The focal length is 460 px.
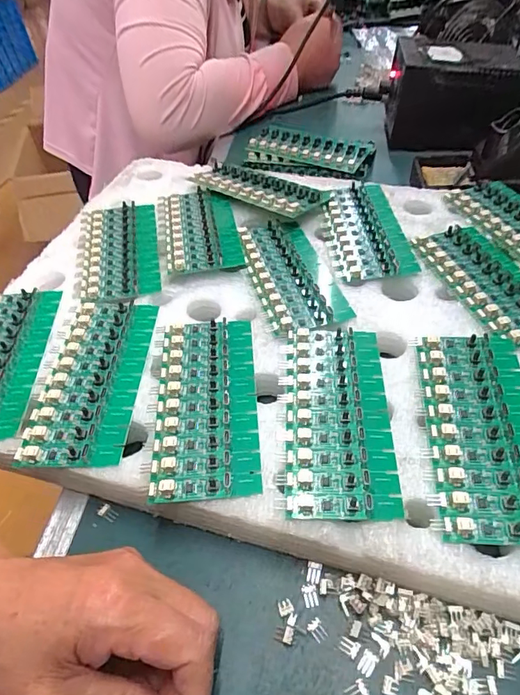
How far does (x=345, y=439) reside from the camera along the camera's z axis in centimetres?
26.6

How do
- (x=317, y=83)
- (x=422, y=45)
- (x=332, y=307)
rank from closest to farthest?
1. (x=332, y=307)
2. (x=422, y=45)
3. (x=317, y=83)

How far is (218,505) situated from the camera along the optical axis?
247 millimetres

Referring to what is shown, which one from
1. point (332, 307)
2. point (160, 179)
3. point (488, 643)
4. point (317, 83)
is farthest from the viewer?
point (317, 83)

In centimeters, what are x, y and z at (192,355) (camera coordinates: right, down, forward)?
(-4.6, 0.7, 32.3)

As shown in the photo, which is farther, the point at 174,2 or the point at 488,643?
the point at 174,2

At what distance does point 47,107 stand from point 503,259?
2.649 feet

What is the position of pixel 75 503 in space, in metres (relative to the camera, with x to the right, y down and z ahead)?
(-0.116, 0.099, 0.290)

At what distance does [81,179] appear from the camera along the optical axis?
2.976 feet

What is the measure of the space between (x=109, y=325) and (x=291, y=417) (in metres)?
0.160

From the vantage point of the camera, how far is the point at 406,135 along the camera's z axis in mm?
655

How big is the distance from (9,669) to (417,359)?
10.52 inches

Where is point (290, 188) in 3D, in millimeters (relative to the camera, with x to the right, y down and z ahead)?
(30, -149, 454)

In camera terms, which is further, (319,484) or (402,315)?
(402,315)

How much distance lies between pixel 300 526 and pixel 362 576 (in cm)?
4.6

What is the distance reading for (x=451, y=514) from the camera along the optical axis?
0.756ft

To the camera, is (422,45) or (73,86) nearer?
(422,45)

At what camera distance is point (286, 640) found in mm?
223

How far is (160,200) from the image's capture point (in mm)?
470

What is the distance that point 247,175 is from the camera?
0.481 m

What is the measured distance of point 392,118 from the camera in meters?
0.622

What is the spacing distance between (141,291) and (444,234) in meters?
0.259

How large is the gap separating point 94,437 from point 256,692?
16.4 cm
